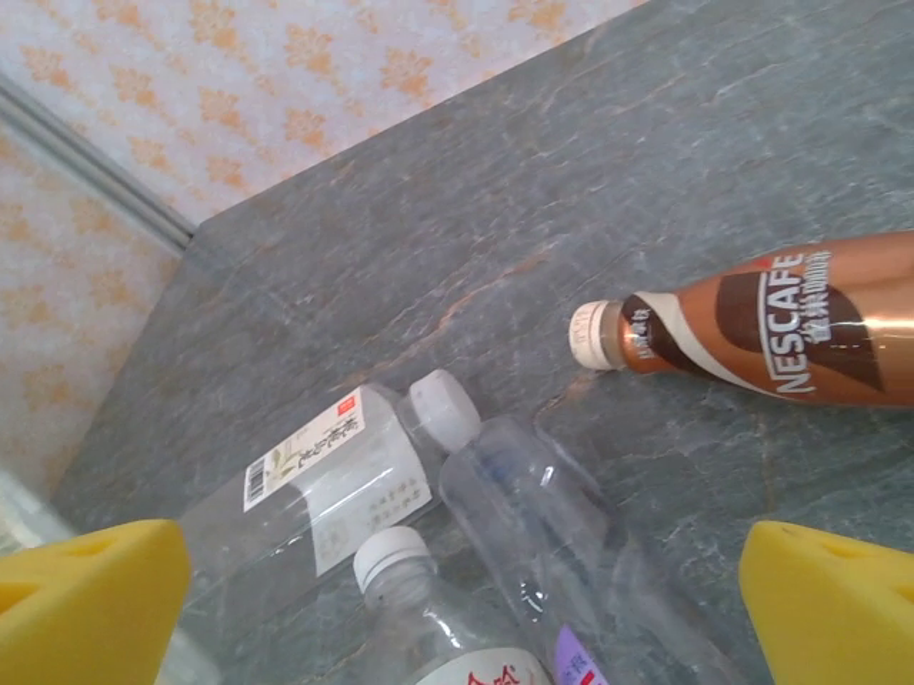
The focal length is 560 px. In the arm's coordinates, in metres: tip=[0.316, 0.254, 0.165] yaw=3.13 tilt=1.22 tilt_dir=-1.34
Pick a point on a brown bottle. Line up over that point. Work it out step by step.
Brown bottle: at (810, 321)
Spot straight below the gripper: (654, 648)
Offset right in the image ~ 0.071 m
Offset up in the image ~ 0.085 m
Image right, in the arm's axes = (cos(yaw), sin(yaw)) = (cos(3.13), sin(3.13)) = (-1.000, 0.012)
Image up, in the arm's axes = (-sin(yaw), cos(yaw)) = (-0.012, -1.000)
Move = offset right * image right + offset up * image up = 0.071 * (-1.000, 0.012) + 0.085 * (-0.012, -1.000) = (-0.072, -0.084) m
Goal = tip + move = (0.316, 0.254) + (-0.072, -0.084) = (0.244, 0.170) m
Distance to move = sqrt((-0.072)**2 + (-0.084)**2) = 0.111 m
Lined up to begin with (within 0.02 m)? 0.111 >= 0.02, so no
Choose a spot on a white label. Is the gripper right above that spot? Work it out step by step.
White label: at (312, 443)
Spot straight below the gripper: (654, 648)
Offset right in the image ~ -0.153 m
Offset up in the image ~ 0.109 m
Image right, in the arm's axes = (cos(yaw), sin(yaw)) = (cos(3.13), sin(3.13)) = (-1.000, 0.012)
Image up, in the arm's axes = (-sin(yaw), cos(yaw)) = (-0.012, -1.000)
Move = offset right * image right + offset up * image up = -0.153 * (-1.000, 0.012) + 0.109 * (-0.012, -1.000) = (0.152, -0.111) m
Goal = tip + move = (0.316, 0.254) + (0.152, -0.111) = (0.468, 0.143) m
Distance to move = sqrt(0.152**2 + (-0.111)**2) = 0.188 m
Lined up (within 0.02 m)? 0.188 >= 0.02, so no
